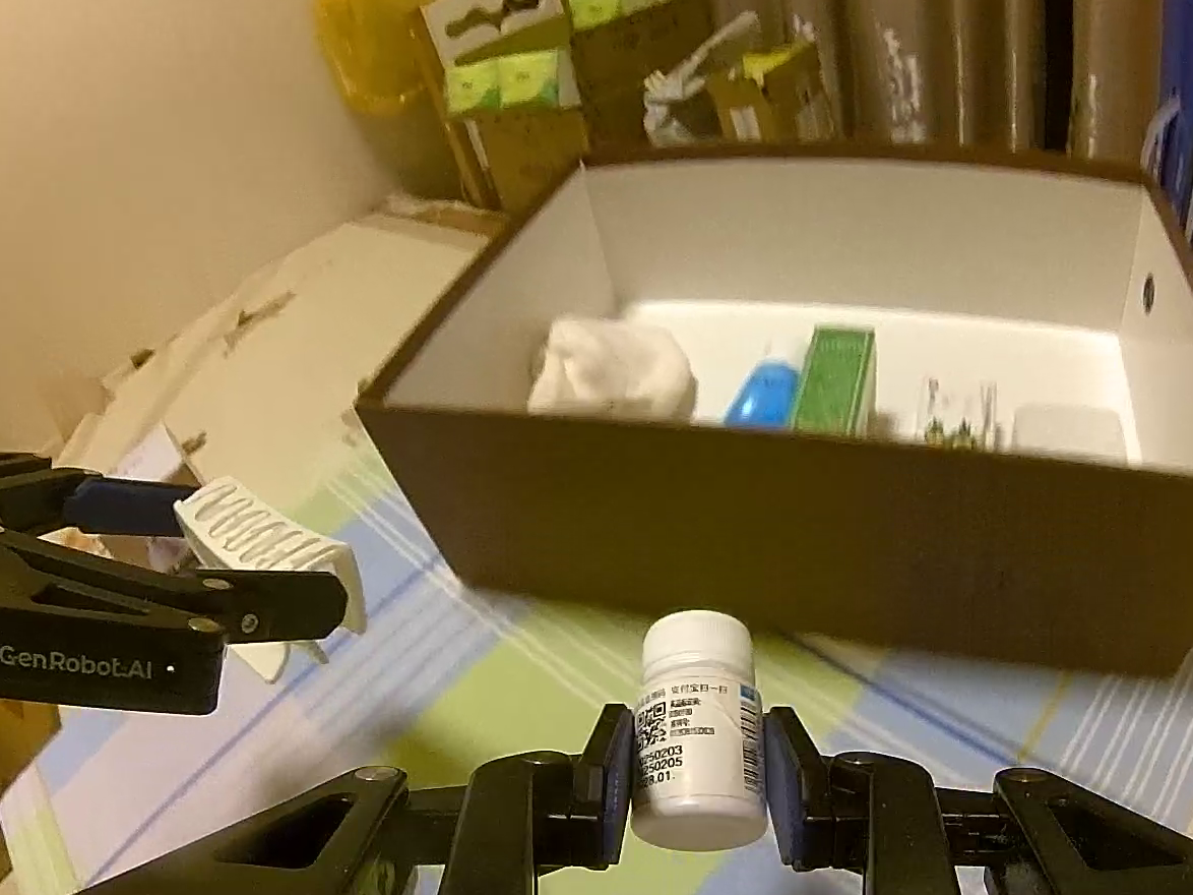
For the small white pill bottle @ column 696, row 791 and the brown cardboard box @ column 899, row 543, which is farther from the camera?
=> The brown cardboard box is more distant.
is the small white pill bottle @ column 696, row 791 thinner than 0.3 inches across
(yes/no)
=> no
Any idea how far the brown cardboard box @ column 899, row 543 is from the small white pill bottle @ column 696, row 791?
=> Around 155 millimetres.
